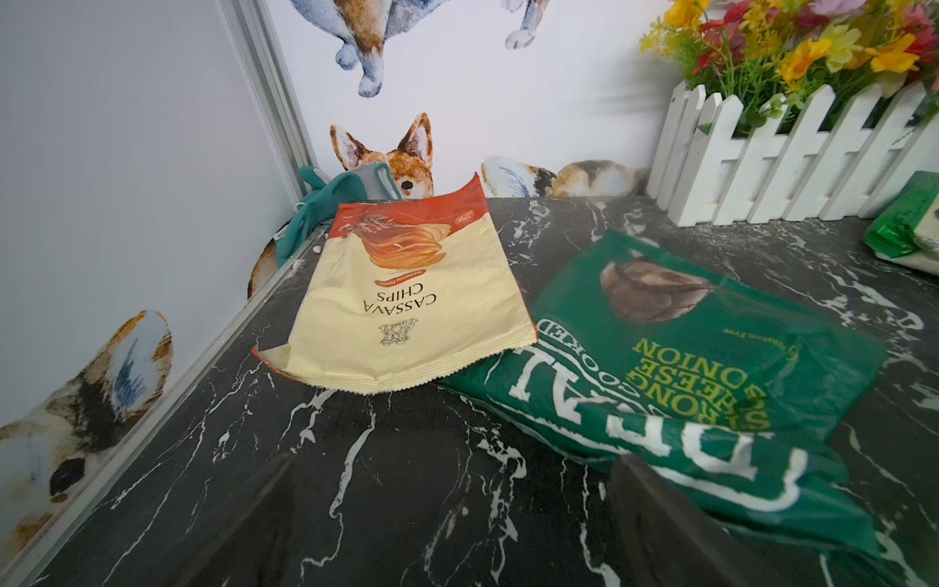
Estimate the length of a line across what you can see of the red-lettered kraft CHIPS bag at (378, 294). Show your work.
Real span ≈ 18.4 cm
Edge pixels: (293, 326), (502, 250)
Span in pixels = √((502 − 293)² + (326 − 250)²) = 222 px
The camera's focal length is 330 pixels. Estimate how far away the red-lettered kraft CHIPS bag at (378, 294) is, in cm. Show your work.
Distance from the camera = focal length × real span ÷ span in pixels = 330 × 18.4 ÷ 222 = 27.4 cm
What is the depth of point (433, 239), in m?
0.37
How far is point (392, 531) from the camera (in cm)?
17.0
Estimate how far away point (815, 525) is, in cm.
10.0
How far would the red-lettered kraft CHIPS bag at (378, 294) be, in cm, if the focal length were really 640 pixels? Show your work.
Distance from the camera = focal length × real span ÷ span in pixels = 640 × 18.4 ÷ 222 = 53.0 cm
